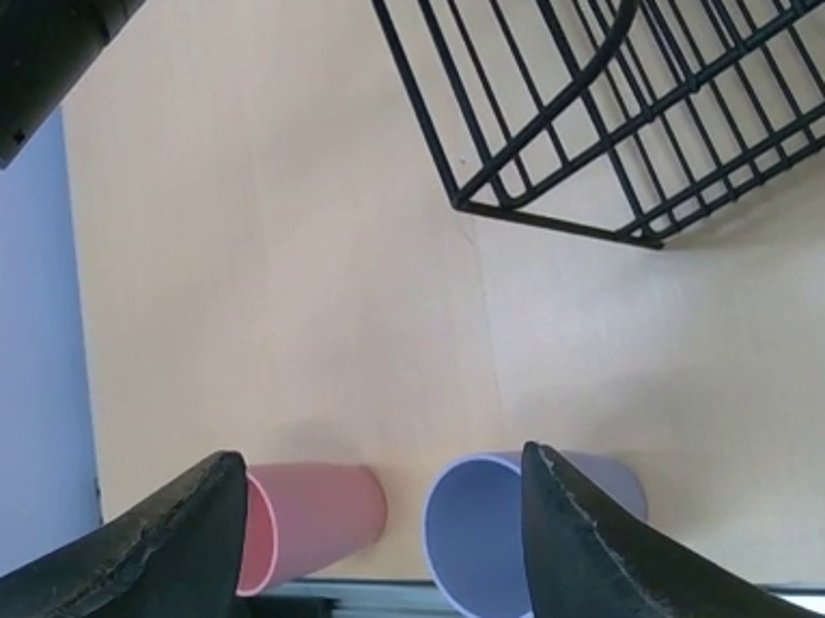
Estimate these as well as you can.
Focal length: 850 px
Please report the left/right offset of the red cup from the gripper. left 53 mm
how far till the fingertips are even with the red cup 177 mm
